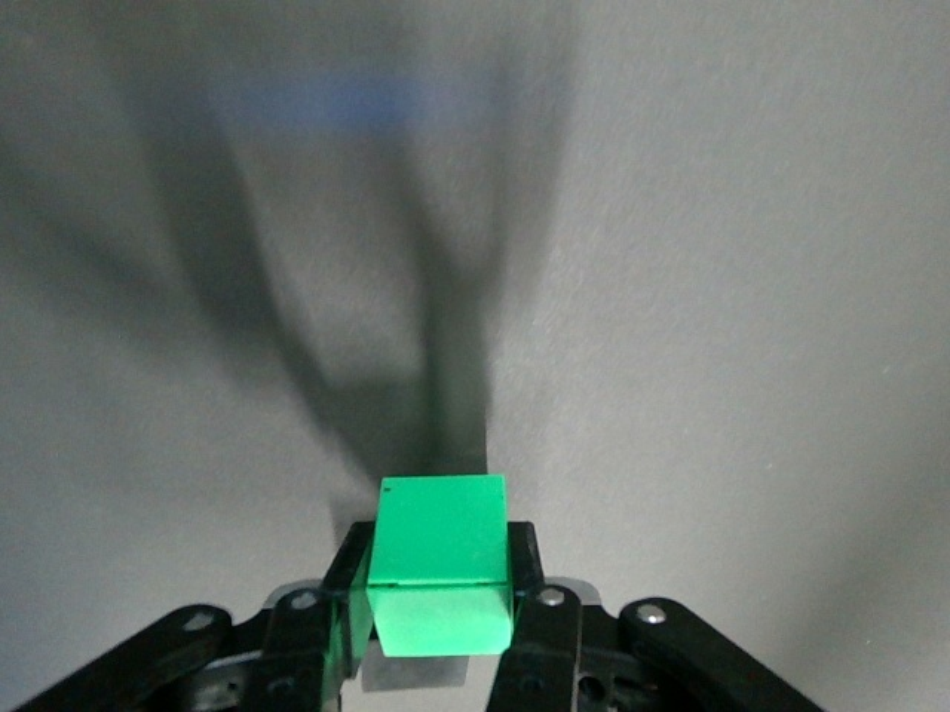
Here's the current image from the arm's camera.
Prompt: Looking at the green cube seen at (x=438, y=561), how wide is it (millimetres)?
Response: Just about 33 millimetres.

